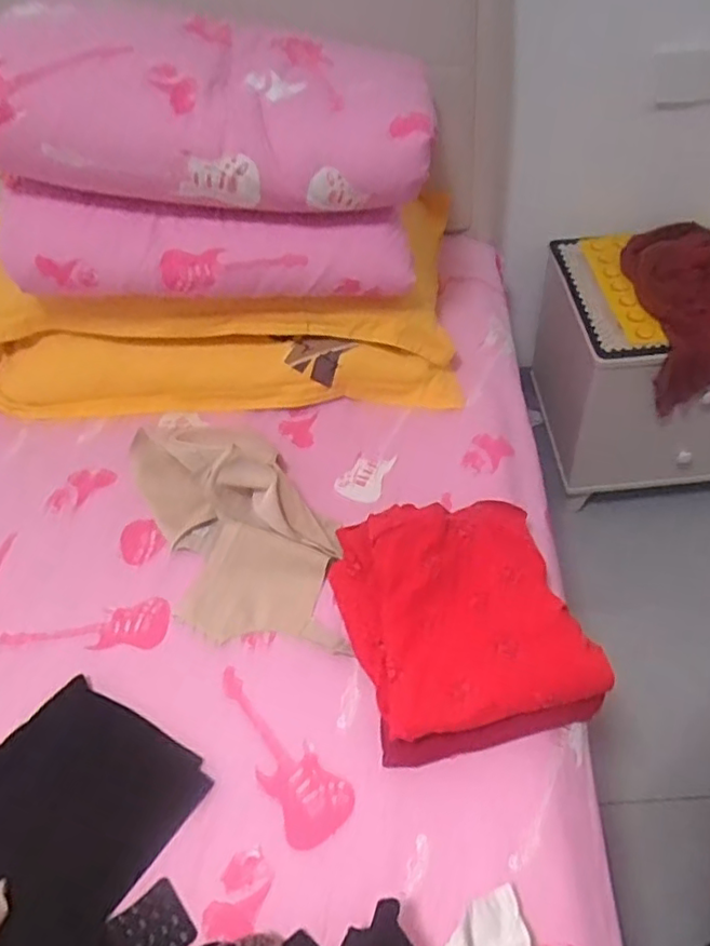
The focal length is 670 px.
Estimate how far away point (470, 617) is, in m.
0.76
